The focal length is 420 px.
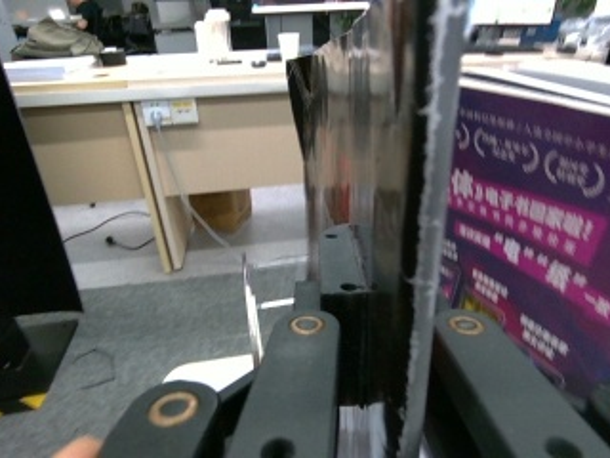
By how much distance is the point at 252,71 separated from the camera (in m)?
1.401

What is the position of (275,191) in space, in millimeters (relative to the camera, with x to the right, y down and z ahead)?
(-164, -210, 2359)

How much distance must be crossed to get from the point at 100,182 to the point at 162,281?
0.436 m

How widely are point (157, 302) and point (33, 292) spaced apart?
0.400 m

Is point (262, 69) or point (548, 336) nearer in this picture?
point (548, 336)

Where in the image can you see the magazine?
(389,172)

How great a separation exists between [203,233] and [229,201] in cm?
21.3

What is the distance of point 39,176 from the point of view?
1.052 m

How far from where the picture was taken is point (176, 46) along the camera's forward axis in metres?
3.853

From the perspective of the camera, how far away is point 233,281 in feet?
5.353

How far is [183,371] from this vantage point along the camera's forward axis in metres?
0.420

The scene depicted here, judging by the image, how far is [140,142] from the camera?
1.418m

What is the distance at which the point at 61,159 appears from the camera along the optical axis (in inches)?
55.99

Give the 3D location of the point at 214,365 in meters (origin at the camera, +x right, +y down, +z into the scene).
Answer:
(-0.091, 0.138, 0.422)

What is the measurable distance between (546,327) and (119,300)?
1.588 meters

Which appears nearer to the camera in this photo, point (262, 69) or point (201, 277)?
point (262, 69)

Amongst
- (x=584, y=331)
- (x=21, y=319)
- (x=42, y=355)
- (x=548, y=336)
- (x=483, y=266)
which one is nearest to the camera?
(x=584, y=331)

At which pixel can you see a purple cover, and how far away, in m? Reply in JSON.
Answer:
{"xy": [572, 249], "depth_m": 0.182}

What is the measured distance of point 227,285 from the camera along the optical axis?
1.608 m
